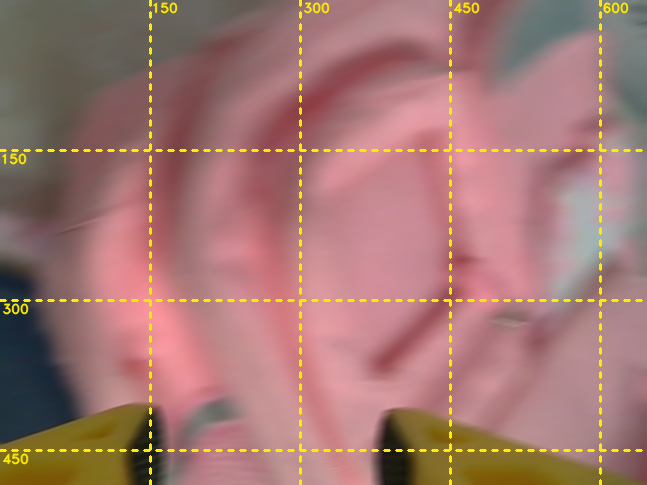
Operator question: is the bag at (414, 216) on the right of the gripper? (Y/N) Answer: Y
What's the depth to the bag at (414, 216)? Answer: about 21.3 centimeters
